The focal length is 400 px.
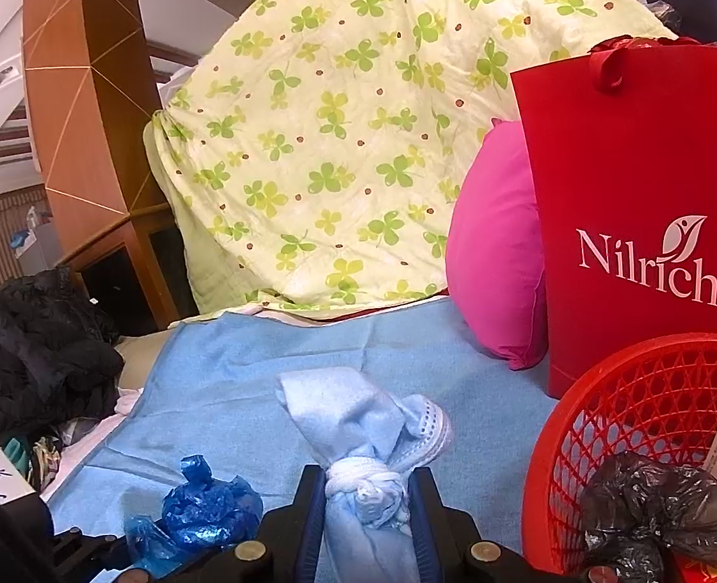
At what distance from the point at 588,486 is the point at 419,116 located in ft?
3.331

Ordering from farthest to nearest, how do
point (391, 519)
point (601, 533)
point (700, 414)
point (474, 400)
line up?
point (474, 400) → point (700, 414) → point (601, 533) → point (391, 519)

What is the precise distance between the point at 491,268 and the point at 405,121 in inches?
27.01

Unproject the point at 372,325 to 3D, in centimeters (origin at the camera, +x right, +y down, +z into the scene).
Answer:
(2.7, 6.5, 76.3)

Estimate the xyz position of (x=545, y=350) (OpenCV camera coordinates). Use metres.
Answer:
(0.244, 0.069, 0.471)

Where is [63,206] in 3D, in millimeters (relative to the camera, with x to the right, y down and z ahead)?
(-1025, -360, 1081)

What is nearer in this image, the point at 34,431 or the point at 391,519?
the point at 391,519

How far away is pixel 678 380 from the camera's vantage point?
183 mm

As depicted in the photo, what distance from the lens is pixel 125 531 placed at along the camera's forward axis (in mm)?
177

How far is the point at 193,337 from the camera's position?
839 millimetres

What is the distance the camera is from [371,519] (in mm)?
98

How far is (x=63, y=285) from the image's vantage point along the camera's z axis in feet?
3.356

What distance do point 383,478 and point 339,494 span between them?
1.4cm

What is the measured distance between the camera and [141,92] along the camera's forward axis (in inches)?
45.95

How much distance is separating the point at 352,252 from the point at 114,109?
950mm

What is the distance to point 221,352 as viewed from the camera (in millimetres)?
787

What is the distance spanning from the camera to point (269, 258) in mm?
1041

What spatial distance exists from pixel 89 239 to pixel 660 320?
1395 mm

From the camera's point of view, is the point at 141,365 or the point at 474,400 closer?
the point at 474,400

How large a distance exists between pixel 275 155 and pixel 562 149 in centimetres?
97.5

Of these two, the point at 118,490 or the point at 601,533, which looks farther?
the point at 118,490

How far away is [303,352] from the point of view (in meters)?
0.727

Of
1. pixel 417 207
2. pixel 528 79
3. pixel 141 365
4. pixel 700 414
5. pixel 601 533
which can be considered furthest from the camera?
pixel 417 207
